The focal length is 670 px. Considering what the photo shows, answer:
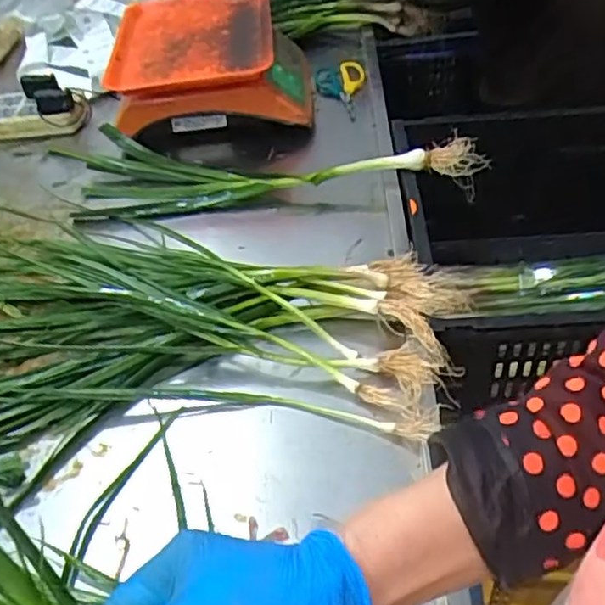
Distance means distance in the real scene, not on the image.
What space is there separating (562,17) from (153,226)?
0.750m

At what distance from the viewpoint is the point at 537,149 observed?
0.944 m

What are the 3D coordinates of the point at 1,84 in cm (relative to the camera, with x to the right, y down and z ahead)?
(-53.7, -38.9, 118.3)

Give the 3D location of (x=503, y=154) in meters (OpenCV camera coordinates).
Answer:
(0.282, -0.208, 0.942)

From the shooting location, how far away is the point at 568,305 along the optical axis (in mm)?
881

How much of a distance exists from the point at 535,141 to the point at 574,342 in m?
0.380

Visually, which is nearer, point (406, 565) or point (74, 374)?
point (406, 565)

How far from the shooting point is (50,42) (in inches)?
48.41

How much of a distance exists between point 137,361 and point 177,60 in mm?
465

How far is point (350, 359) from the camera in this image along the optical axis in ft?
2.179

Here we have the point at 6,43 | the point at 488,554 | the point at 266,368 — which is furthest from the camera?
the point at 6,43

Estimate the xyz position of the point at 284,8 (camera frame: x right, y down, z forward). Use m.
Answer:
(-0.030, -0.490, 1.111)

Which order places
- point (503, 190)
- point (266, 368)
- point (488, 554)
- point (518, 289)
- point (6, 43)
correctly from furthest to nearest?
point (6, 43) > point (503, 190) > point (518, 289) > point (266, 368) > point (488, 554)

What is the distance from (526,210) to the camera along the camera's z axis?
1.028 m

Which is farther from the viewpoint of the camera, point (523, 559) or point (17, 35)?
point (17, 35)

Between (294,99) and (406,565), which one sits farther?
(294,99)

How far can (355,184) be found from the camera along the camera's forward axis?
0.868 metres

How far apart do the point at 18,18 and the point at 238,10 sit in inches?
23.35

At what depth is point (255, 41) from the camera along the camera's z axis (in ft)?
3.058

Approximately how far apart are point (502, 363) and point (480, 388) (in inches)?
1.61

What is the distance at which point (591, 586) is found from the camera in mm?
297

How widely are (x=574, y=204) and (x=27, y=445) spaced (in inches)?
32.52

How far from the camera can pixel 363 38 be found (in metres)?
1.148
